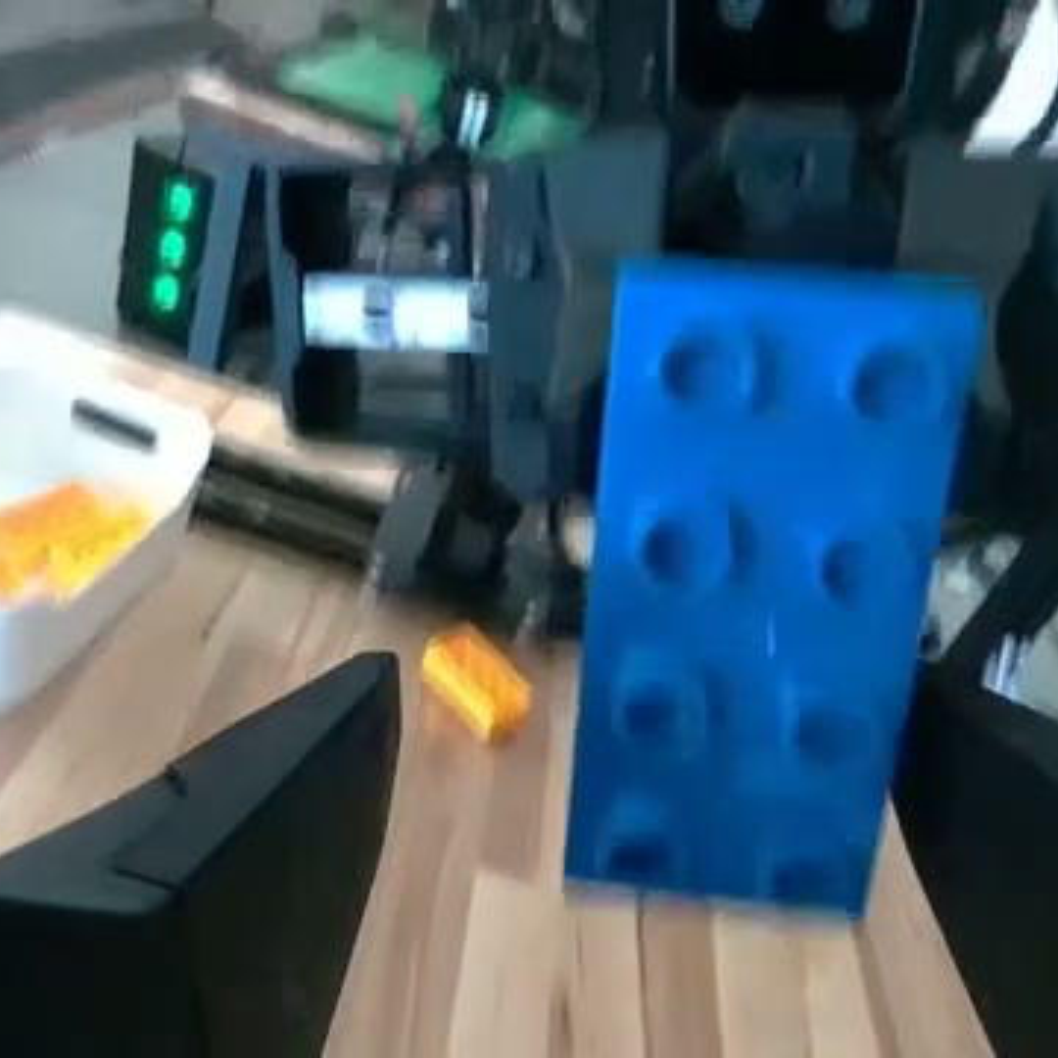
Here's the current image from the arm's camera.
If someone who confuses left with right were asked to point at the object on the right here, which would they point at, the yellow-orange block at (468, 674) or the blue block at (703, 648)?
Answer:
the yellow-orange block
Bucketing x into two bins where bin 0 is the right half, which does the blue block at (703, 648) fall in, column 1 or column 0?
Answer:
column 0
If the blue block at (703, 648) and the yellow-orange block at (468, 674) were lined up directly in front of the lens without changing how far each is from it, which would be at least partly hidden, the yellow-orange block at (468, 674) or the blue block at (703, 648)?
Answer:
the yellow-orange block
